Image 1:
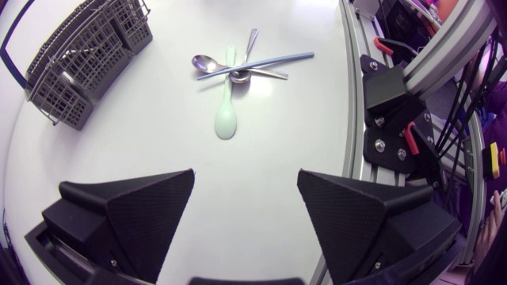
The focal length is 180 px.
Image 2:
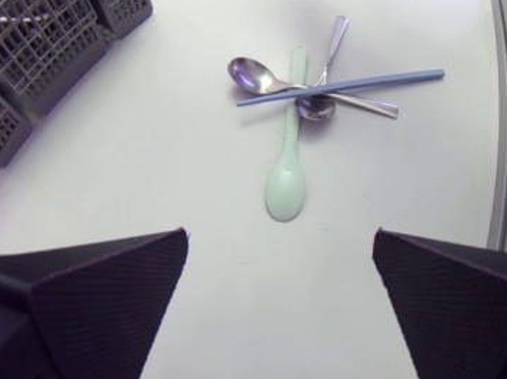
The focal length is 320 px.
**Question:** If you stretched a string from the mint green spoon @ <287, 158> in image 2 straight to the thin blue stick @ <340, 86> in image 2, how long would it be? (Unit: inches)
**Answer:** Around 2.7 in, point to point.

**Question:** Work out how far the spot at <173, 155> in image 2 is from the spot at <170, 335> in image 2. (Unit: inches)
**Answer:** Looks like 4.7 in.

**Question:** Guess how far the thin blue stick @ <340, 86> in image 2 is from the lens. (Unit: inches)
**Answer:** Close to 8.6 in.

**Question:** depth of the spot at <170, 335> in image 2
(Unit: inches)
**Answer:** Maybe 7.0 in.

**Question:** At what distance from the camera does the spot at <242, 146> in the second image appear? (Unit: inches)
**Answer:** The depth is 8.6 in.

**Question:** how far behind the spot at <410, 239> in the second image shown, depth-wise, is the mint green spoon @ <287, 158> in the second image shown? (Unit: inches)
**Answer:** The mint green spoon @ <287, 158> in the second image shown is 4.9 in farther back.

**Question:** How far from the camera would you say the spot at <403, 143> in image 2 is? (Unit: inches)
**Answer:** About 8.4 in.

